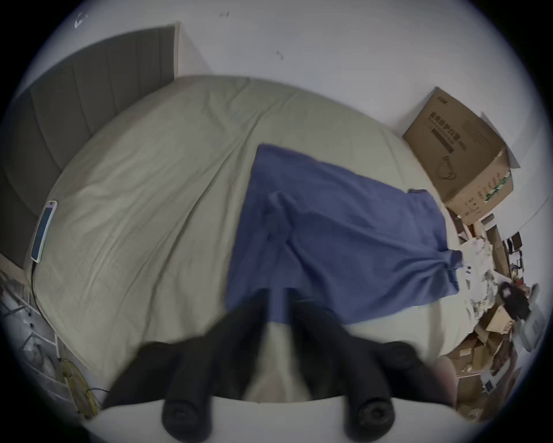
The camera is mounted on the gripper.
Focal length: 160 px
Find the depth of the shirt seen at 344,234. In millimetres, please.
~234 mm
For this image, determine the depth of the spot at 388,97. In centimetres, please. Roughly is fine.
~63 cm
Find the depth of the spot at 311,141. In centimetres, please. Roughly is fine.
~35 cm
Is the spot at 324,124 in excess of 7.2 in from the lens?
Yep
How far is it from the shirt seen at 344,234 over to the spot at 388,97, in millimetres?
~1015 mm
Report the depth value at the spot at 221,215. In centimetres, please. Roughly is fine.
~21 cm
